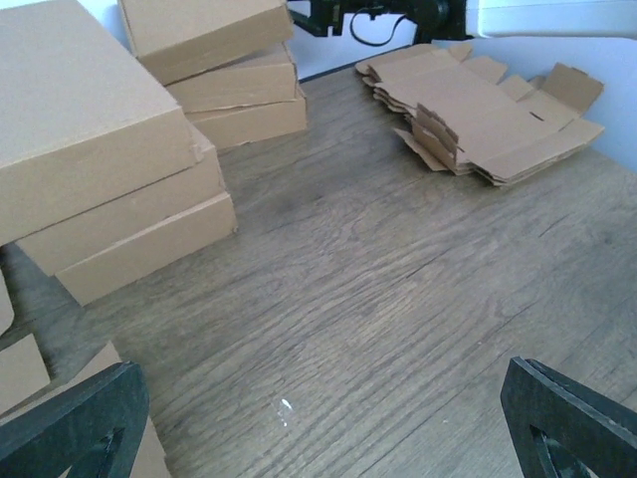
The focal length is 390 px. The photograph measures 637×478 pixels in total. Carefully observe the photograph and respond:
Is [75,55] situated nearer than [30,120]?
No

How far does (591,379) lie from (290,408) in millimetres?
296

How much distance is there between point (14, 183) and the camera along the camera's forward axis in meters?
0.27

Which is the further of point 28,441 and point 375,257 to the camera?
point 375,257

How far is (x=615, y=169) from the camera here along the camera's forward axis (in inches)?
23.10

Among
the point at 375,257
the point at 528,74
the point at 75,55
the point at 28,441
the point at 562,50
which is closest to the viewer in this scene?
the point at 28,441

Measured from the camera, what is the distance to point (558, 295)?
0.44 metres

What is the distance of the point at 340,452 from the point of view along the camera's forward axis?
32.8 centimetres

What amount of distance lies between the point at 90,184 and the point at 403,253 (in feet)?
1.07

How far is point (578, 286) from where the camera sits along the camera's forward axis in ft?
1.47

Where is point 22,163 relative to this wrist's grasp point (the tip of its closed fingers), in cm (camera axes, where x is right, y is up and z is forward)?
(-20.5, 8.8, 16.7)

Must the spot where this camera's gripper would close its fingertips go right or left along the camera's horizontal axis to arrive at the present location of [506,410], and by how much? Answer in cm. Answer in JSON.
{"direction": "right", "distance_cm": 4.4}

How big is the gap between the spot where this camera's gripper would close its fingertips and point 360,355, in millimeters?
300

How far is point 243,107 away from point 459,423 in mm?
457

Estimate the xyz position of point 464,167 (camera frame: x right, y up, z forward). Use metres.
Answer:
(0.195, 0.103, 0.535)

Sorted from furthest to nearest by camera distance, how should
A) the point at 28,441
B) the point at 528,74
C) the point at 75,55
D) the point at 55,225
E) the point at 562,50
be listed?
the point at 528,74, the point at 562,50, the point at 75,55, the point at 55,225, the point at 28,441

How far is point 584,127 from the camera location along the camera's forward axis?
60.0 centimetres

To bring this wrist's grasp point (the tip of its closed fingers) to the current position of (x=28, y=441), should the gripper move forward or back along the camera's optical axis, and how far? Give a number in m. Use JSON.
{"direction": "back", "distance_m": 0.036}

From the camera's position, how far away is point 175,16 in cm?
45.1

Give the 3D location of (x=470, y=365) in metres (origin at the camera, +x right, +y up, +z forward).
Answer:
(0.145, -0.122, 0.382)

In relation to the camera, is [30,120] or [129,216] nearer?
[30,120]

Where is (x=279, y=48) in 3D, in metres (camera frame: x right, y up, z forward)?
(-0.061, 0.271, 0.542)

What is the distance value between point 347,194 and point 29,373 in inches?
15.26

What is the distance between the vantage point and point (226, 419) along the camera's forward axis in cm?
33.9

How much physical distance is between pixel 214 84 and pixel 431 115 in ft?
0.93

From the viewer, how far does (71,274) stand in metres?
0.36

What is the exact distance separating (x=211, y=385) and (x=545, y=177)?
0.53 m
